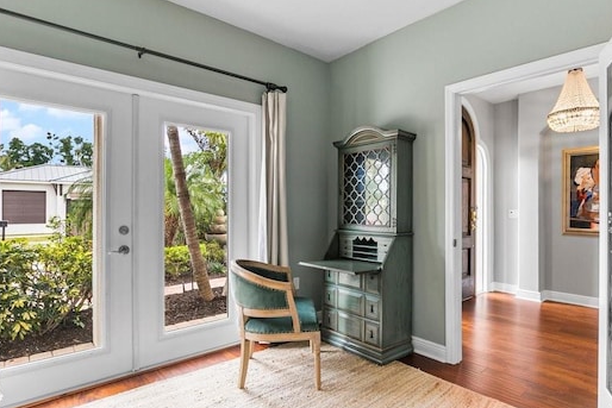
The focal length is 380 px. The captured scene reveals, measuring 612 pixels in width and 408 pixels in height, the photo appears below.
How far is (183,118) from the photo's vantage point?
2.89 m

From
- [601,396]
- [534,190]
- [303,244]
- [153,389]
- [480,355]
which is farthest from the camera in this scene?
[534,190]

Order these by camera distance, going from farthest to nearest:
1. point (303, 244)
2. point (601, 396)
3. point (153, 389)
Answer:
point (303, 244), point (153, 389), point (601, 396)

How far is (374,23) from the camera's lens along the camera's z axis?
9.86 ft

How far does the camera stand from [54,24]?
2260mm

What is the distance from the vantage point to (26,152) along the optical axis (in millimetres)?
2305

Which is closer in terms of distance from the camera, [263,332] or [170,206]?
[263,332]

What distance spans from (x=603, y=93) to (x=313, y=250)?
250 centimetres

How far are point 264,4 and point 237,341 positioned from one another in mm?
2663

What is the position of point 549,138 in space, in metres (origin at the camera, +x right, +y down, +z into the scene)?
(3.01, -0.81, 4.53)

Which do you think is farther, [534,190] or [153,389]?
[534,190]

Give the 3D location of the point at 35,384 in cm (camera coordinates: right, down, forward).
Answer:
(-160, 107, 228)

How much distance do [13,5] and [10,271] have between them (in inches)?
60.0

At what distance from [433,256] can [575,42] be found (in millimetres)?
1632

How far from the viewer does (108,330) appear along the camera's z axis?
8.38 ft

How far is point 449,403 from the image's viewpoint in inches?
85.7

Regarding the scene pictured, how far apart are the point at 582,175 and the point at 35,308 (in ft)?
17.5

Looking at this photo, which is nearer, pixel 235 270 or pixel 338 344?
pixel 235 270

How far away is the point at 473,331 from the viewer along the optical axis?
3.46 meters

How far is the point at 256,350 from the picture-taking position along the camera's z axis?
9.95 feet

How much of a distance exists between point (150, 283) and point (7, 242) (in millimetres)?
864

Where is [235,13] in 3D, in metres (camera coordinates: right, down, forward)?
(-0.54, -1.46, 2.91)

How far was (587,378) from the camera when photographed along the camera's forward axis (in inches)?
95.8
